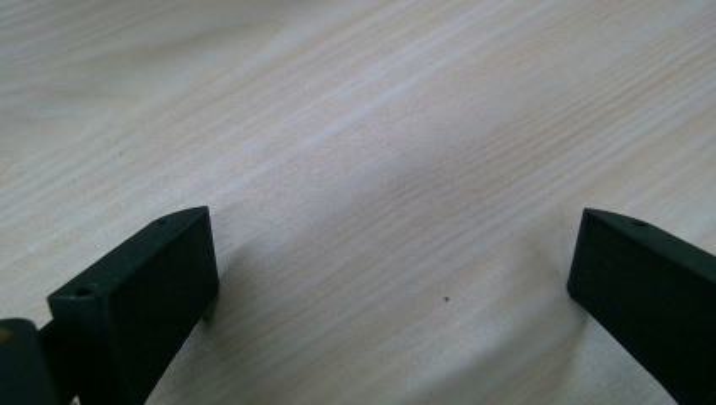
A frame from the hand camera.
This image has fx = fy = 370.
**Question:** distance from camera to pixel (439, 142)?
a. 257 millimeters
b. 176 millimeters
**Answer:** b

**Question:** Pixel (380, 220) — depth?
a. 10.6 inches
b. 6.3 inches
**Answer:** b

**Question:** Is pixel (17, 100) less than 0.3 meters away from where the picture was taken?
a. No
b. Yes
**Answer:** b

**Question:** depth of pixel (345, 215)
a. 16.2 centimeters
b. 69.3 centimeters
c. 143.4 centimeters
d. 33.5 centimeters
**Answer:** a

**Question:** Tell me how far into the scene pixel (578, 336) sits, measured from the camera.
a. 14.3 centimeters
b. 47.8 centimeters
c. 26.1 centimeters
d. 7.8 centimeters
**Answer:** a

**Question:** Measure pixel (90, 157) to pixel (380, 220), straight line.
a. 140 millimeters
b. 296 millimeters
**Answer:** a

